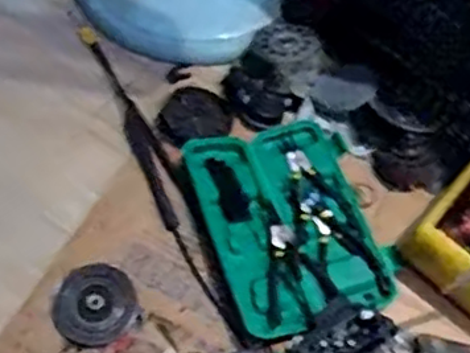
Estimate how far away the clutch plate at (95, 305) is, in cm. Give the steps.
Endpoints: (50, 309), (139, 309)
Actual size ~ 11.2 cm
Apparent size = 139 - 50 = 89 px
Focal length ~ 760 px
Distance = focal length * actual size / apparent size = 760 * 11.2 / 89 = 95.6 cm
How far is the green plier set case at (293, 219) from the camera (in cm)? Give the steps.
Endpoints: (224, 136), (295, 336)
Actual size ~ 28.0 cm
Apparent size = sqrt((295 - 224)**2 + (336 - 136)**2) = 212 px
Distance = focal length * actual size / apparent size = 760 * 28.0 / 212 = 100.4 cm
